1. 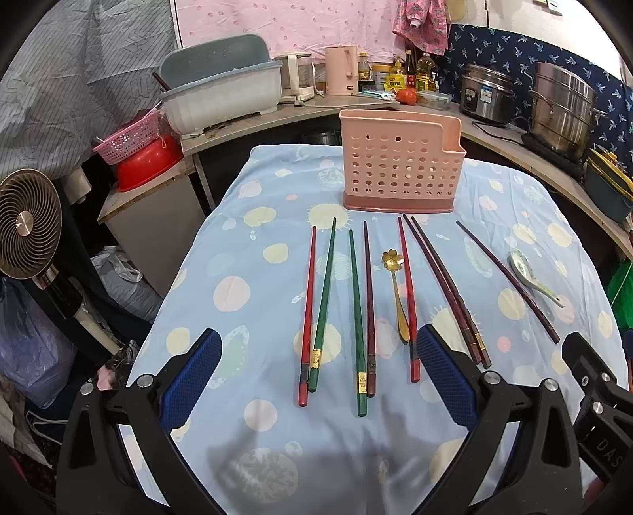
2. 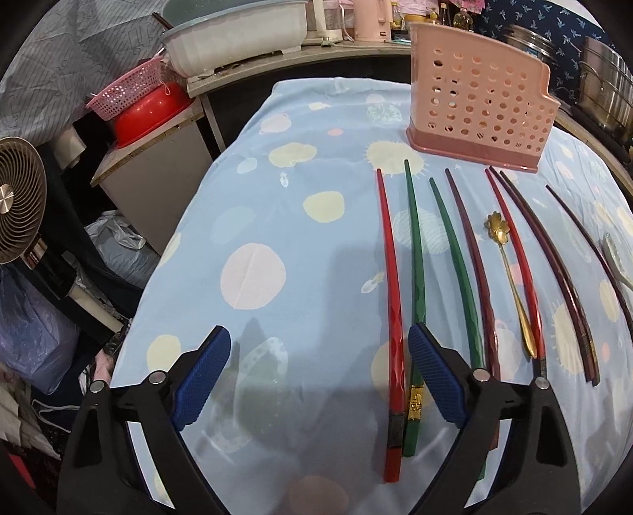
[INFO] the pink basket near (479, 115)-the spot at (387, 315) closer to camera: the spot at (387, 315)
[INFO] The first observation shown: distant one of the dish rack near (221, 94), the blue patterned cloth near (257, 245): the dish rack
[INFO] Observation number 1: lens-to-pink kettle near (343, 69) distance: 80.9 cm
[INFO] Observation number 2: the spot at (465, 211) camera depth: 17.4 cm
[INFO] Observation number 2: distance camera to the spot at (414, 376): 11.2 cm
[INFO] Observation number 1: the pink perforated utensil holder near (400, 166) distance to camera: 31.1 cm
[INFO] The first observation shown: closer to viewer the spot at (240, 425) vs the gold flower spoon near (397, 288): the spot at (240, 425)
